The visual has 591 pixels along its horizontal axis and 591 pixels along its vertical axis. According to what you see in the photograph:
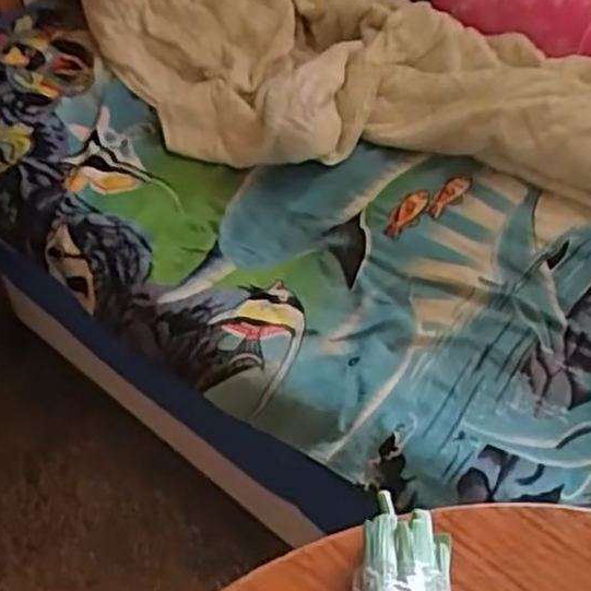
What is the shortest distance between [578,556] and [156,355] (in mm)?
709

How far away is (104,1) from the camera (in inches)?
56.43

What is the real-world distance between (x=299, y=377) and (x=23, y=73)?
2.396 ft

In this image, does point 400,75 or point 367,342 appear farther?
point 400,75

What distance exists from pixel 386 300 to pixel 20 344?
2.563 feet

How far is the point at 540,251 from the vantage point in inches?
47.61

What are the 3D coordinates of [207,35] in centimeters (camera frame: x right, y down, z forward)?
(-14.7, -43.7, 140.1)

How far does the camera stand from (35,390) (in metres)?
1.562

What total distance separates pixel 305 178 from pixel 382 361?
0.336 m

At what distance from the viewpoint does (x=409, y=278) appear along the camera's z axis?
3.840ft

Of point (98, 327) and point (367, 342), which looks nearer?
point (367, 342)

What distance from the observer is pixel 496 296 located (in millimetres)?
1160

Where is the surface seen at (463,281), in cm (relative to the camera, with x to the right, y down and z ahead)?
(24.7, -2.1, 116.8)

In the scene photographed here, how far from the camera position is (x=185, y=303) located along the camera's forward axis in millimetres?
1177

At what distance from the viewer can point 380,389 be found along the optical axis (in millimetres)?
1067

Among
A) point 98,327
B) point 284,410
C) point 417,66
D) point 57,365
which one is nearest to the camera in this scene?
point 284,410

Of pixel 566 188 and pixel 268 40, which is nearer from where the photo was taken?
pixel 566 188

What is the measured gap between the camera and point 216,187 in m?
1.285

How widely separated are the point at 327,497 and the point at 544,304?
420 mm

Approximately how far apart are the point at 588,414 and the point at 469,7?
787 millimetres

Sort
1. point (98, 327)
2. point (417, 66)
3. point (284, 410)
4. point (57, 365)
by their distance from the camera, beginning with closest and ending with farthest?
point (284, 410) < point (98, 327) < point (417, 66) < point (57, 365)

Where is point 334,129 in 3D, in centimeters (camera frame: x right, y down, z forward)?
(6.4, -26.3, 129.6)

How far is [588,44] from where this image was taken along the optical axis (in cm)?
136.4
